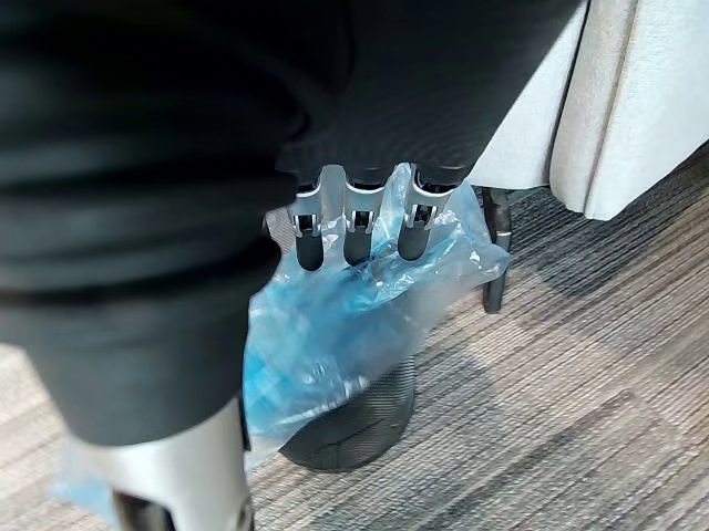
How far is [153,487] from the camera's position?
0.214 feet

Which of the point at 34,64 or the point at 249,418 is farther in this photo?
the point at 249,418

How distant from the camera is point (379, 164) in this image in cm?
7.8

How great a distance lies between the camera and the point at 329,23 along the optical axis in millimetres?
43

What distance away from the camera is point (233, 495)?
0.075 meters

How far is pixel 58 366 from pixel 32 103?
39mm

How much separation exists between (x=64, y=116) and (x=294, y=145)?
3.5 centimetres

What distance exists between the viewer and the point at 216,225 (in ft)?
0.173

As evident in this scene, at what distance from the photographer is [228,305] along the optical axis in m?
0.060

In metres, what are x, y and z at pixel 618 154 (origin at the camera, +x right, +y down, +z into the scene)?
(0.212, -0.098, 0.258)

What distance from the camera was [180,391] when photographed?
6.1 centimetres

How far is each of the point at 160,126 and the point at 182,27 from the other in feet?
0.038

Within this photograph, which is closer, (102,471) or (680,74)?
(102,471)

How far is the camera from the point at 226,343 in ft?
0.211

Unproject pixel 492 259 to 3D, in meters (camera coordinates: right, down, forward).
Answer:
(0.082, -0.012, 0.185)

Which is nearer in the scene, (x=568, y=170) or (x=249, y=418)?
(x=249, y=418)

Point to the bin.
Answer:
(360, 425)

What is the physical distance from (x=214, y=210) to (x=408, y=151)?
0.044 meters

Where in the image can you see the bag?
(332, 332)
